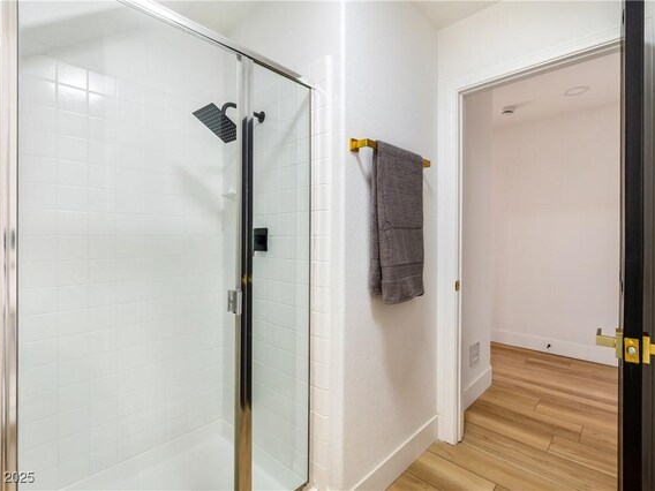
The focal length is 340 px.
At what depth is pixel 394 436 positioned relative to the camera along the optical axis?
167cm

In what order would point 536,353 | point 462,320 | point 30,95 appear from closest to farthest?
1. point 30,95
2. point 462,320
3. point 536,353

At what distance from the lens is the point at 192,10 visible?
73.7 inches

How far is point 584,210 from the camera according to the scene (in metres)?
3.18

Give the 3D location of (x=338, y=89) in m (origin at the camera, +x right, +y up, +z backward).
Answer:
(0.05, 0.65, -1.39)

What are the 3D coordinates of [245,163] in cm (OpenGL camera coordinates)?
(-33, 33, -136)

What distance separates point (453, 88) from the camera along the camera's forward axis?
1876 millimetres

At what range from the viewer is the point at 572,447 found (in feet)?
6.10

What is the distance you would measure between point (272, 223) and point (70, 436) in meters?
1.31

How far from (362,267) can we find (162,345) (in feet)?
3.81

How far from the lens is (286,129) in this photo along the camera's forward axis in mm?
1493

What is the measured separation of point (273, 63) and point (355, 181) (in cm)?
57

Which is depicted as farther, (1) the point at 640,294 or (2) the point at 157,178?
(2) the point at 157,178

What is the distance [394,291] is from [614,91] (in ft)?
9.14

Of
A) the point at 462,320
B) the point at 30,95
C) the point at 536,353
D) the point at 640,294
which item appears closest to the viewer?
the point at 640,294

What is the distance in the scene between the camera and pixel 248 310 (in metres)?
1.37

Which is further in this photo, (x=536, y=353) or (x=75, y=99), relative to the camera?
(x=536, y=353)

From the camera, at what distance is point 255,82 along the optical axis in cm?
136

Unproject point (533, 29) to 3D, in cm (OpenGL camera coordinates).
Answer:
(101, 106, -161)

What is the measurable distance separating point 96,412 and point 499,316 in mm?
3710

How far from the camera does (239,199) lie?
53.1 inches

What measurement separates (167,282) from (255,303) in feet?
2.29
